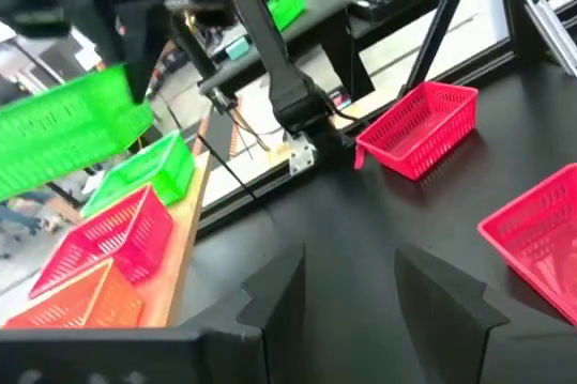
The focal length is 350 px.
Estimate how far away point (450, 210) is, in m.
0.432
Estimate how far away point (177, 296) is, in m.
0.351
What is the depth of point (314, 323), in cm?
41.8
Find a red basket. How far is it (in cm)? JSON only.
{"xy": [575, 233], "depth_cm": 33.5}
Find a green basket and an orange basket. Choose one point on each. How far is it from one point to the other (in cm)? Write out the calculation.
Green basket: at (56, 132), depth ≈ 25.0 cm
Orange basket: at (96, 301), depth ≈ 30.0 cm
Gap in the image plane ≈ 13.9 cm
Depth gap = 30.0 - 25.0 = 5.0 cm
Total distance = √(gap in the image plane² + depth gap²) = √(13.9² + 5.0²) = 14.8 cm
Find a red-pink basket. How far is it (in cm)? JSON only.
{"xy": [118, 225], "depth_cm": 45.6}
